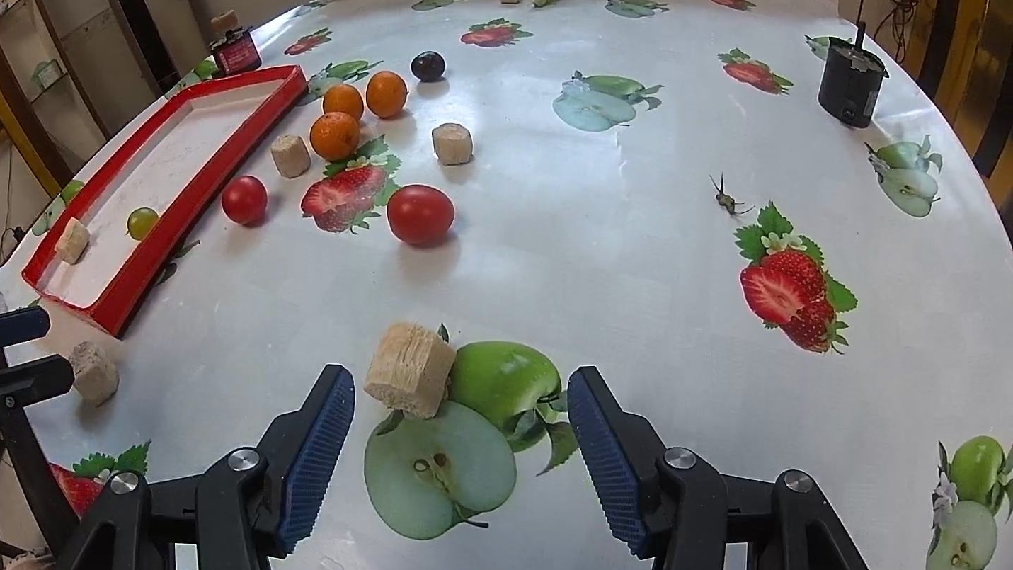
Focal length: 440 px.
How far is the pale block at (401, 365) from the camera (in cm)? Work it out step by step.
Actual size ≈ 3.0 cm
Edges: (374, 355), (446, 381)
Size in the image = √((446 - 374)² + (381 - 355)²) = 77 px
Distance from the camera = focal length · actual size / size in the image = 440 · 3.0 / 77 = 17.1 cm
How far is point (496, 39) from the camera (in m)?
0.399
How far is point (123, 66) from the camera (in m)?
1.581
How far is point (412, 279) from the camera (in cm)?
21.5
